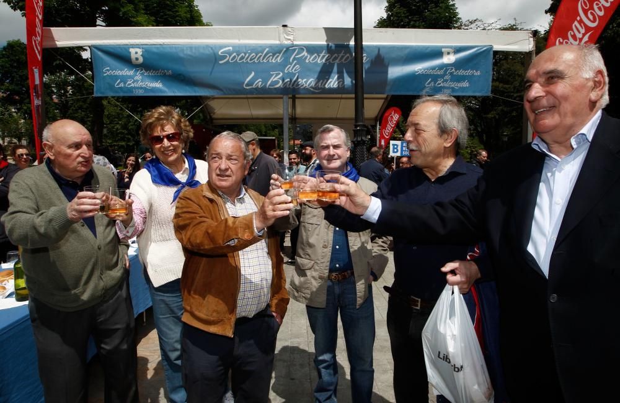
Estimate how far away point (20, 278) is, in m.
2.676
